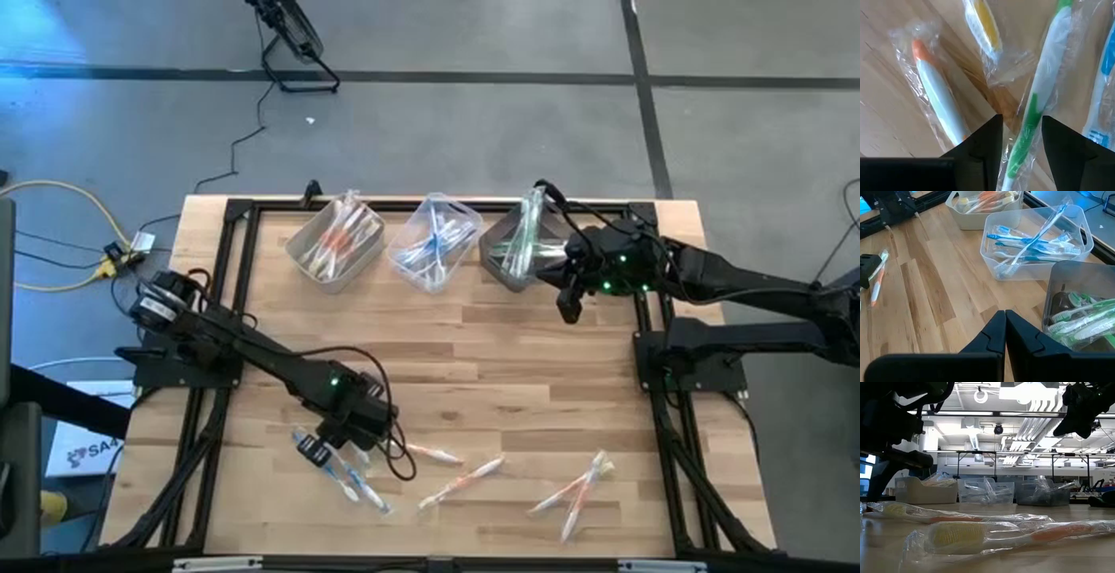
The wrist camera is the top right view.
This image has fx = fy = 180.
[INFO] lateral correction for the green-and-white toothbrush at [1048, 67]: right
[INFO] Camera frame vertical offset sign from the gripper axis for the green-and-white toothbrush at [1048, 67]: up
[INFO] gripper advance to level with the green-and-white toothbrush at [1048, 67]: 10 millimeters
